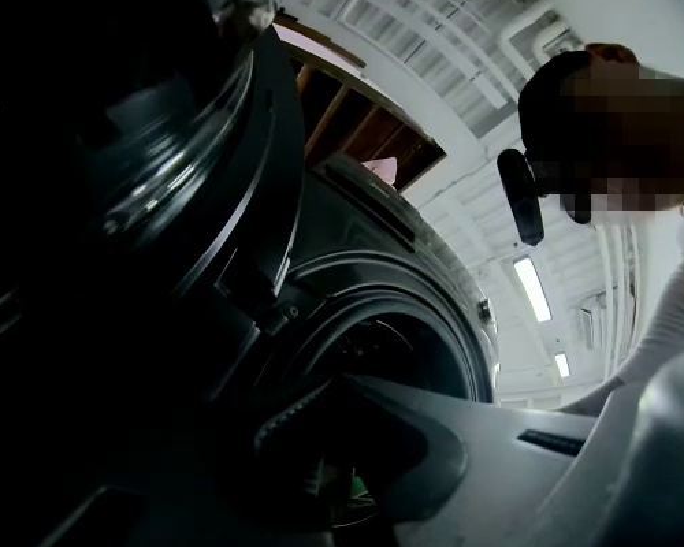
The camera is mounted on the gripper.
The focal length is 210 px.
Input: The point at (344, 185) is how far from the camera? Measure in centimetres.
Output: The point at (344, 185) sits about 30.2 cm away.
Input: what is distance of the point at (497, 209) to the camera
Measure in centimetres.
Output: Roughly 180.1 cm from the viewpoint.
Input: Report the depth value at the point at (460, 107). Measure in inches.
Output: Maybe 51.8 in.
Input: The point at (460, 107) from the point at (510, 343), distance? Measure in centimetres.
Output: I'd say 373.0 cm.
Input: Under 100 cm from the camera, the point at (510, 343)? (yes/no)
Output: No.
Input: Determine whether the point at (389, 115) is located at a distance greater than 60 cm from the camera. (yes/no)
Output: Yes.
